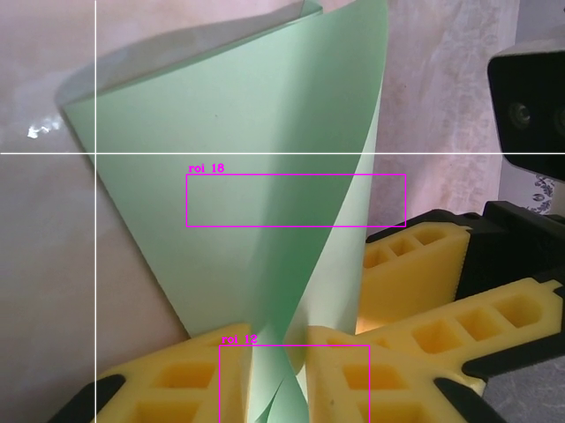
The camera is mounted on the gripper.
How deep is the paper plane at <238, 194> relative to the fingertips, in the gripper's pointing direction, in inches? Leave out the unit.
0.2
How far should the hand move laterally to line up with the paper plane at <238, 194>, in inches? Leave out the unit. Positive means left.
0.4
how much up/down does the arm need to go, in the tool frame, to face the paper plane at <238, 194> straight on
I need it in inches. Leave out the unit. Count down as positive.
-1.6
